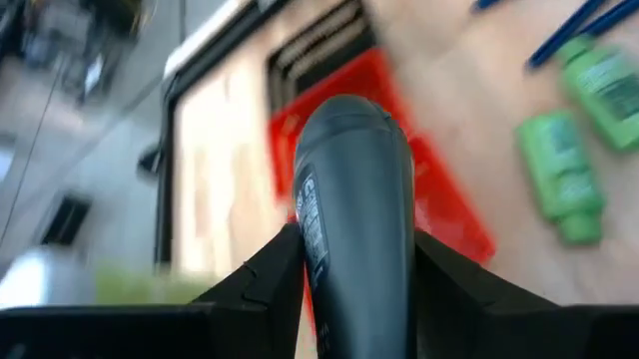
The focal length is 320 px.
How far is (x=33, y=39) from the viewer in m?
3.132

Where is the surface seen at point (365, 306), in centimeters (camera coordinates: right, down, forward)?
(0.9, 2.6, 6.7)

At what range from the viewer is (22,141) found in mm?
3483

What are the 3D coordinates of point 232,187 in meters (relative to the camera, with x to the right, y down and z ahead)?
(-0.131, 0.008, 0.471)

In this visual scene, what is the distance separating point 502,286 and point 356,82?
31.5 cm

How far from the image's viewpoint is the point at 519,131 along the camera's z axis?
25.5 centimetres

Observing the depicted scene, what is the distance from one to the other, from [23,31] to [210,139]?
3910mm

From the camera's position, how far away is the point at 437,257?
0.079 metres

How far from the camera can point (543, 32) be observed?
29.0 centimetres

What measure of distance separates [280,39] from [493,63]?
350 mm

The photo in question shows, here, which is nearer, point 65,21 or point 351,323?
point 351,323

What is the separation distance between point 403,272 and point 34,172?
177.29 inches

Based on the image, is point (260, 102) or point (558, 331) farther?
point (260, 102)

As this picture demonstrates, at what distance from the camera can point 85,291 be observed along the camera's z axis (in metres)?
0.219

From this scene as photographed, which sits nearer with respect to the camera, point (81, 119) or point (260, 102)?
point (260, 102)

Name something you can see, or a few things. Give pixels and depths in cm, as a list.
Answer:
- dark grey tube (354, 170): 7.8 cm

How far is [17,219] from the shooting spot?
322.3cm

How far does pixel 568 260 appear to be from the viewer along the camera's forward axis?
0.738ft
